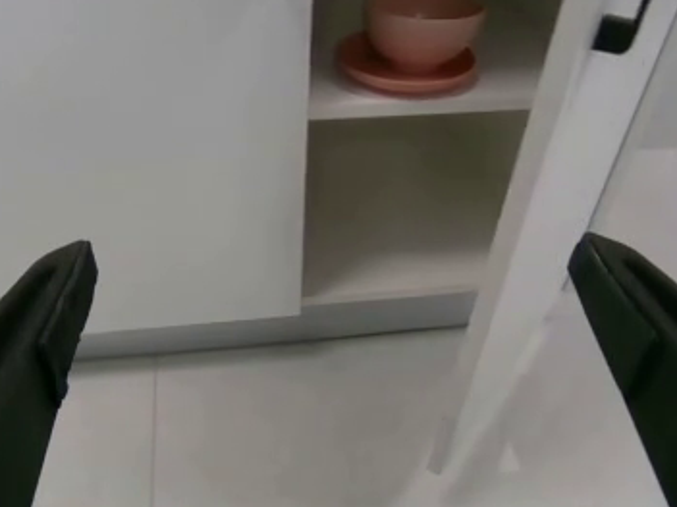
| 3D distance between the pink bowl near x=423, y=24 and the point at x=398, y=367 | 449 millimeters |
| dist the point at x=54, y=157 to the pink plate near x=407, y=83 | 391 millimeters |
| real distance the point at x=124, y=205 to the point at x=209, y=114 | 144 millimeters |
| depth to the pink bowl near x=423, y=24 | 710 millimeters |
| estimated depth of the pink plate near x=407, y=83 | 729 millimeters |
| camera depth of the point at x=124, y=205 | 696 millimeters |
